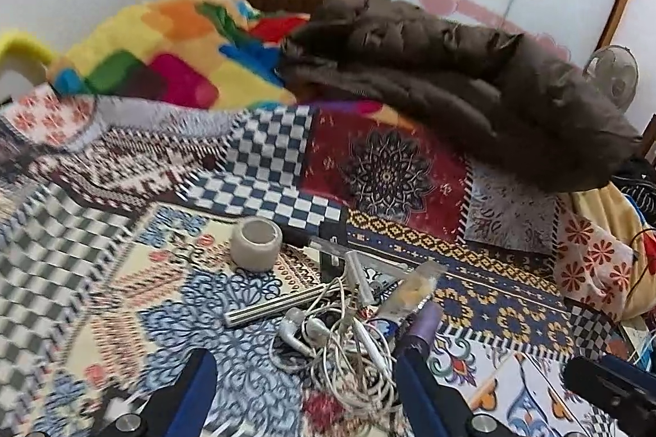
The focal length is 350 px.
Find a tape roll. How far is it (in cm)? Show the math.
Pixel: (255, 244)
Edge pixels: (249, 271), (261, 217)
Span in the image = sqrt((261 - 249)^2 + (271 - 217)^2) = 55 px
Real span ≈ 4.3 cm
Depth = focal length * real span / span in the image = 350 * 4.3 / 55 = 27.4 cm
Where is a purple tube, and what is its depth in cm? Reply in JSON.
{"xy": [421, 328], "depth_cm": 23.4}
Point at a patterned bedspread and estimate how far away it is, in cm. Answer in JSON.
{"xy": [42, 254], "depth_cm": 22.6}
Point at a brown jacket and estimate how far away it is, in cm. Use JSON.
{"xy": [452, 73], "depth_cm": 36.2}
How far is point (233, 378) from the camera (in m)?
0.20
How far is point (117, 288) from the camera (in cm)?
22.5
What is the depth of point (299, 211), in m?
0.32
